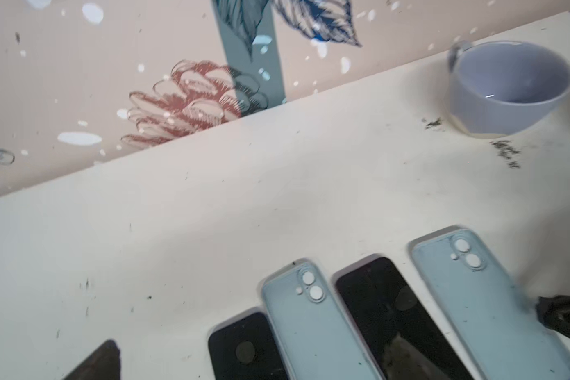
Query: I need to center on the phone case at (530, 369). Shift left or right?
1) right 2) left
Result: 1
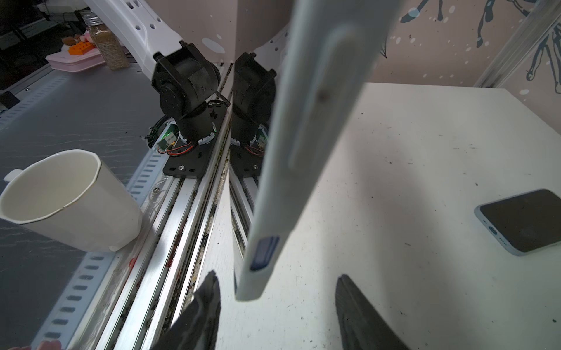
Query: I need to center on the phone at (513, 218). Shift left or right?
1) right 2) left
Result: 1
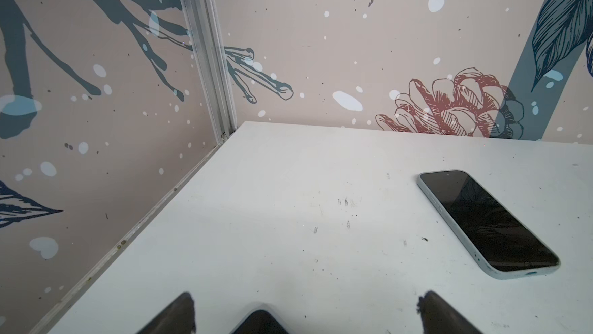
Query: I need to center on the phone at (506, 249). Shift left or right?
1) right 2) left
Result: 1
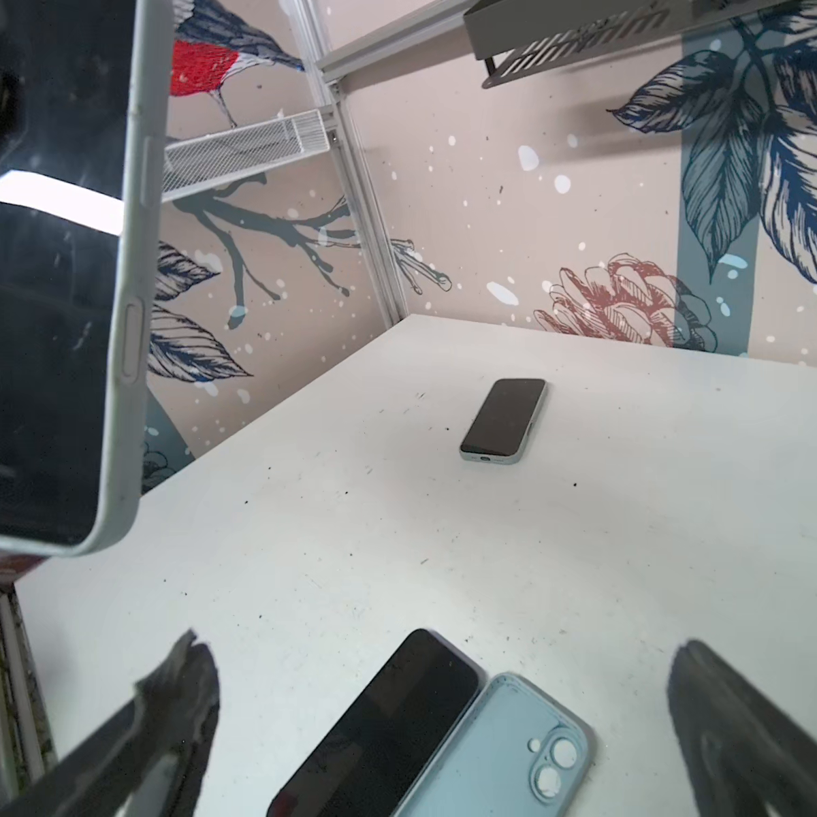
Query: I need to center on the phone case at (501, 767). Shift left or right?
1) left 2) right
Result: 2
